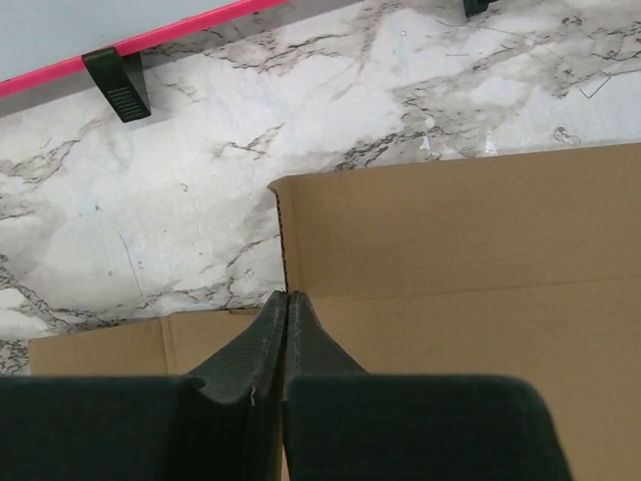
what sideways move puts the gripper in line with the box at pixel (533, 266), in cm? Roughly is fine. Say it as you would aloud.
right by eleven centimetres
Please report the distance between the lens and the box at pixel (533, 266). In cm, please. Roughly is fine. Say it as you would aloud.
nineteen centimetres
